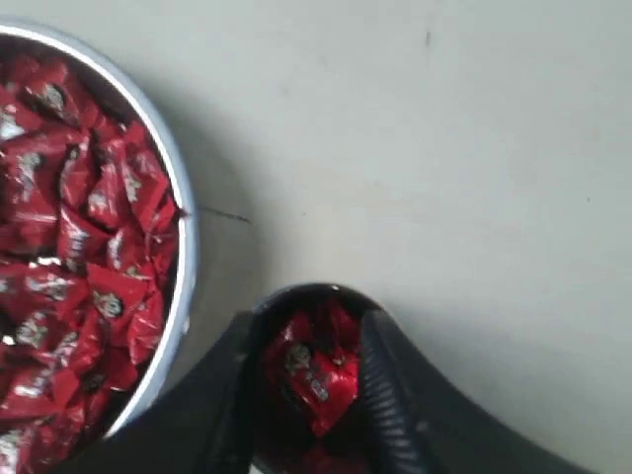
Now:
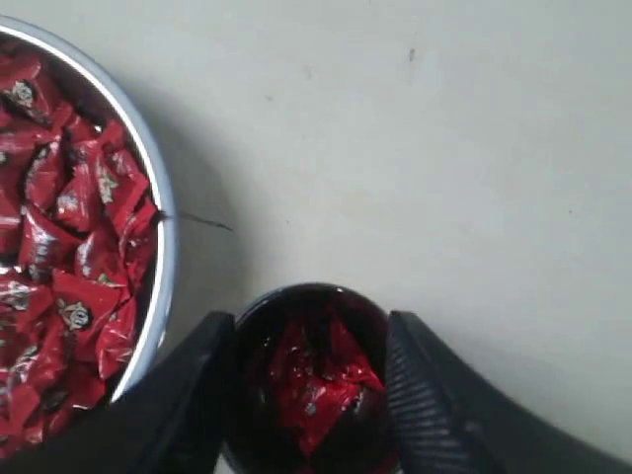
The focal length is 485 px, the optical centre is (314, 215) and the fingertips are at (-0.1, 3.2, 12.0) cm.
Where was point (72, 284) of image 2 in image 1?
[104, 277]
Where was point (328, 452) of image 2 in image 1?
[340, 436]
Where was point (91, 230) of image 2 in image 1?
[119, 227]
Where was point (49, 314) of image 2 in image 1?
[86, 304]
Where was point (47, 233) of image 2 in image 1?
[81, 229]
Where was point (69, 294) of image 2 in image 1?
[102, 286]
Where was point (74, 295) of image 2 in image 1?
[107, 287]
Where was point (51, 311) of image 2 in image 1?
[87, 301]
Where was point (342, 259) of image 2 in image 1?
[356, 251]
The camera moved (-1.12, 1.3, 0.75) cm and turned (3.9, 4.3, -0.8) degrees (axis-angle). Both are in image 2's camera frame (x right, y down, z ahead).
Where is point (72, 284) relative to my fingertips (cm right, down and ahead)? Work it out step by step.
Same point in image 1: (104, 277)
Lens distortion: small
With the camera's turn undone = (104, 277) rotated by (-3.9, -4.3, 0.8) degrees = (55, 310)
Parallax in y = 310 - 284 = 26 px
Pixels from centre = 310 - 215 = 95 px
Depth = (focal length * move down - pixels from centre * move ahead) / parallax = (485 * 1.3 - 95 * 0.75) / 26 = (630.5 - 71.25) / 26 = 559.25 / 26 = 21.5 cm
Right of the camera = (x - centre x) * depth / focal length = (72 - 314) * 21.5 / 485 = -10.7 cm
Down from the camera = (y - centre y) * depth / focal length = (284 - 215) * 21.5 / 485 = 3.1 cm
Offset = (right, down, depth) - fingertips = (-10.7, 3.1, 21.5) - (-0.1, 3.2, 12.0) = (-10.6, -0.1, 9.5) cm
Between the fingers? no
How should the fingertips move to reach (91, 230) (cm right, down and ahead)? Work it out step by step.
Same point in image 1: (119, 227)
Lens distortion: small
With the camera's turn undone = (119, 227) rotated by (-3.9, -4.3, 0.8) degrees = (74, 258)
Parallax in y = 258 - 230 = 28 px
Pixels from centre = 258 - 215 = 43 px
Depth = (focal length * move down - pixels from centre * move ahead) / parallax = (485 * 1.3 - 43 * 0.75) / 28 = (630.5 - 32.25) / 28 = 598.25 / 28 = 21.4 cm
Right of the camera = (x - centre x) * depth / focal length = (91 - 314) * 21.4 / 485 = -9.8 cm
Down from the camera = (y - centre y) * depth / focal length = (230 - 215) * 21.4 / 485 = 0.7 cm
Offset = (right, down, depth) - fingertips = (-9.8, 0.7, 21.4) - (-0.1, 3.2, 12.0) = (-9.7, -2.5, 9.4) cm
Between the fingers? no
